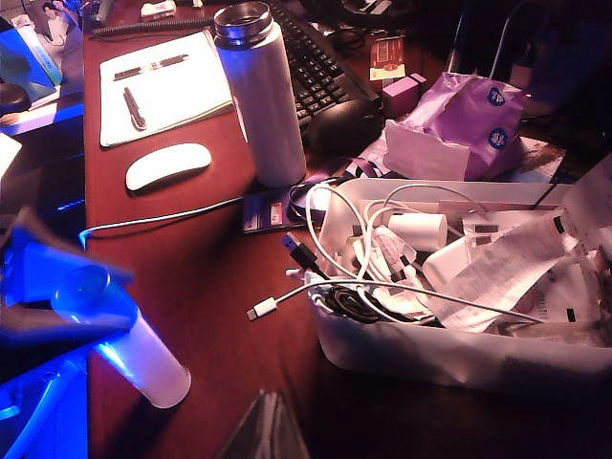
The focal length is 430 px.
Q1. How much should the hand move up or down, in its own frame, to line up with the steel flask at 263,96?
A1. Down: 3.6 cm

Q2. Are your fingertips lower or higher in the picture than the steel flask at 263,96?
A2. Lower

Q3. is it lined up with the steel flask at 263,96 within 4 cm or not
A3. No

